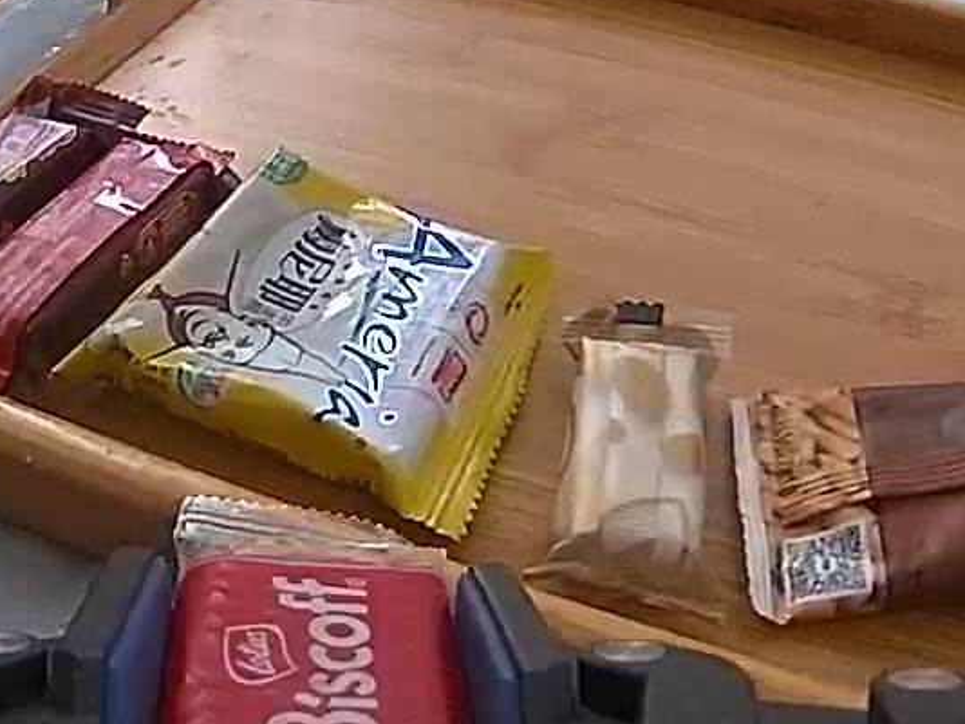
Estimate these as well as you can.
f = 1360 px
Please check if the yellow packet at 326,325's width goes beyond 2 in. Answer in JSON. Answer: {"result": true}
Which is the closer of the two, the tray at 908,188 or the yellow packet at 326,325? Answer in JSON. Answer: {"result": "yellow packet"}
